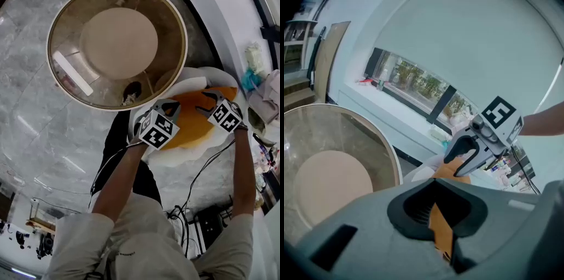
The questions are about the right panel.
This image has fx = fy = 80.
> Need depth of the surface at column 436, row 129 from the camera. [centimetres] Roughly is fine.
About 65 centimetres.
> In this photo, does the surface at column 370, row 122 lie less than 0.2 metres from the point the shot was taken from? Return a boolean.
False
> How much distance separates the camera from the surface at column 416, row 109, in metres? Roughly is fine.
That's 0.81 metres.
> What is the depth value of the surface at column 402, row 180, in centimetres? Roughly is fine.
About 24 centimetres.
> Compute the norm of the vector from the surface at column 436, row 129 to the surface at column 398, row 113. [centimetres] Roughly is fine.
Around 33 centimetres.
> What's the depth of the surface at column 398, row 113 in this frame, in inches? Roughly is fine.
25 inches, roughly.
